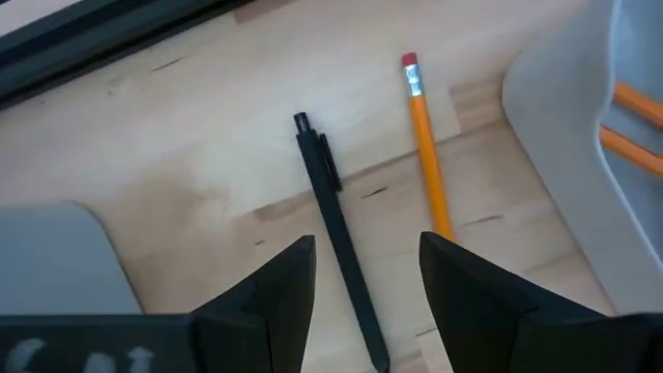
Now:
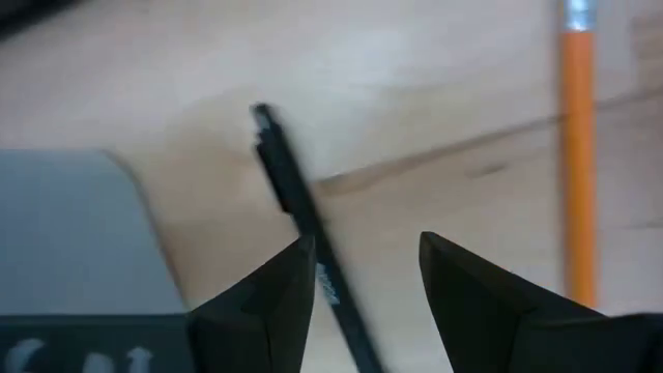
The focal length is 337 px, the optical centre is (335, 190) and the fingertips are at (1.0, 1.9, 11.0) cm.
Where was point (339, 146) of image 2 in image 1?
[267, 184]
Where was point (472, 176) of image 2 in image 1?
[368, 195]
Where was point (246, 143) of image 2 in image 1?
[198, 186]
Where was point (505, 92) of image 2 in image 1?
[380, 137]
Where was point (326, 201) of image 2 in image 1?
[259, 226]
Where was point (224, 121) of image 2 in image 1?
[179, 172]
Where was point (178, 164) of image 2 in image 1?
[141, 207]
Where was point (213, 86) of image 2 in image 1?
[170, 146]
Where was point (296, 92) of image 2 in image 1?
[233, 147]
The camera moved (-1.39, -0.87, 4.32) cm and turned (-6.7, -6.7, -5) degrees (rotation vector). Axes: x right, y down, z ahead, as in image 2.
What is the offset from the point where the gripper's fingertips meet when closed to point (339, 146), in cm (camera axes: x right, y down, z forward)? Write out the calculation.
Match in image 1: (267, 184)
Lens distortion: small
Corrected for the turn = (267, 184) rotated by (6.7, 6.7, 5) degrees = (309, 141)
Parallax in x = 309 − 339 = -30 px
Pixels from centre = 309 − 335 = -26 px
Depth = (focal length × move right − pixels from centre × move ahead) / parallax = (337 × (-1.39) − (-26) × 4.32) / (-30) = (-468.43 − (-112.32)) / (-30) = -356.11 / (-30) = 11.9 cm
Right of the camera = (x − centre x) × depth / focal length = (339 − 335) × 11.9 / 337 = 0.1 cm
Down from the camera = (y − centre y) × depth / focal length = (146 − 190) × 11.9 / 337 = -1.6 cm
Offset = (right, down, depth) − fingertips = (0.1, -1.6, 11.9) − (1.0, 1.9, 11.0) = (-0.9, -3.5, 0.9) cm
Is that point where the fingertips would close? no
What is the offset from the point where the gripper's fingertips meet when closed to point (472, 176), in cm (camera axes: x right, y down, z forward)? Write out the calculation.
Match in image 1: (368, 195)
Lens distortion: small
Corrected for the turn = (368, 195) rotated by (6.7, 6.7, 5) degrees = (410, 160)
Parallax in x = 410 − 472 = -62 px
Pixels from centre = 410 − 335 = 75 px
Depth = (focal length × move right − pixels from centre × move ahead) / parallax = (337 × (-1.39) − 75 × 4.32) / (-62) = (-468.43 − 324) / (-62) = -792.43 / (-62) = 12.8 cm
Right of the camera = (x − centre x) × depth / focal length = (472 − 335) × 12.8 / 337 = 5.2 cm
Down from the camera = (y − centre y) × depth / focal length = (176 − 190) × 12.8 / 337 = -0.5 cm
Offset = (right, down, depth) − fingertips = (5.2, -0.5, 12.8) − (1.0, 1.9, 11.0) = (4.2, -2.4, 1.8) cm
Is that point where the fingertips would close? no
